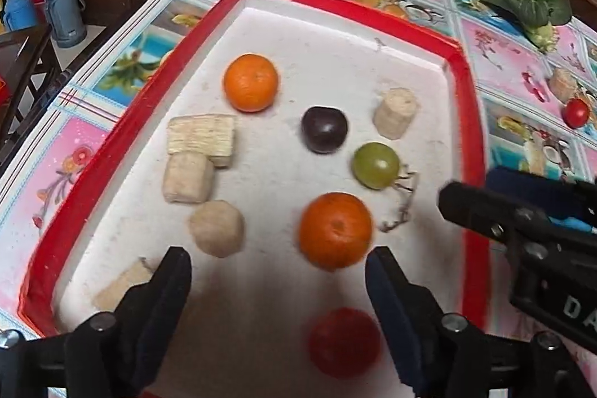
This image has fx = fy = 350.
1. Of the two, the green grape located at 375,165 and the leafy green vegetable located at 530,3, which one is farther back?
the leafy green vegetable
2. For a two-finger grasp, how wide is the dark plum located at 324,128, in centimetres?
about 2.7 cm
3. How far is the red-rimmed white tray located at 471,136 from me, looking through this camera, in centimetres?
about 20.4 cm
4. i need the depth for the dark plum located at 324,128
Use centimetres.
about 19.0 cm
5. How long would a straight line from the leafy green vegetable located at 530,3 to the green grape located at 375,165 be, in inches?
about 15.0 in
